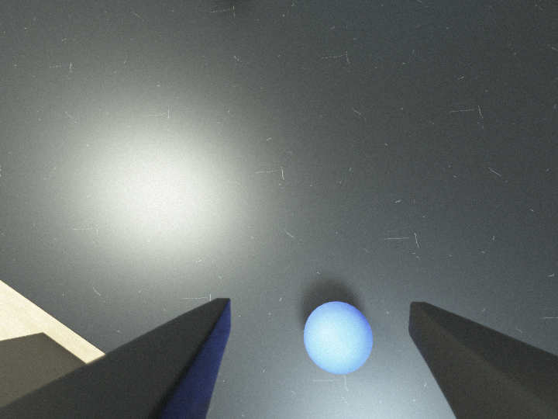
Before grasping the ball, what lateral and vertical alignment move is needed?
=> right by 3.5 cm / down by 11.3 cm
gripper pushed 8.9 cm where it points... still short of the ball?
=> yes
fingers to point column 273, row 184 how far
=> 30.9 cm
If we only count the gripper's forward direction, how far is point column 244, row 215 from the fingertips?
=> 29.7 cm
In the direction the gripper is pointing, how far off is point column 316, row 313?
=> 20.9 cm
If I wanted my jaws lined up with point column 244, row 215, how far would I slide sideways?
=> left by 6.3 cm
